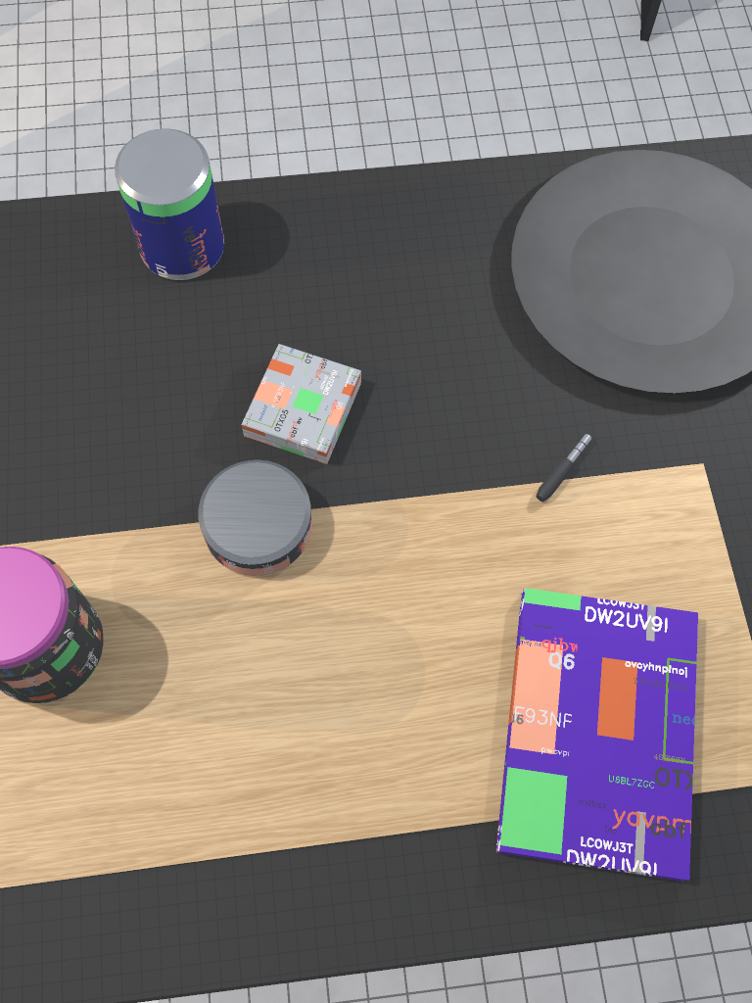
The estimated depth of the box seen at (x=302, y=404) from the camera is 861 mm.
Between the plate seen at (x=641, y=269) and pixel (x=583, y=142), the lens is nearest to the plate seen at (x=641, y=269).
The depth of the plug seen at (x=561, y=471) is 851 mm.
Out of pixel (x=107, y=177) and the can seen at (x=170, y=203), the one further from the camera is pixel (x=107, y=177).
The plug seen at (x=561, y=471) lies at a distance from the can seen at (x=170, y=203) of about 369 mm.
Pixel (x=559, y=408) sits 888 mm from the camera.
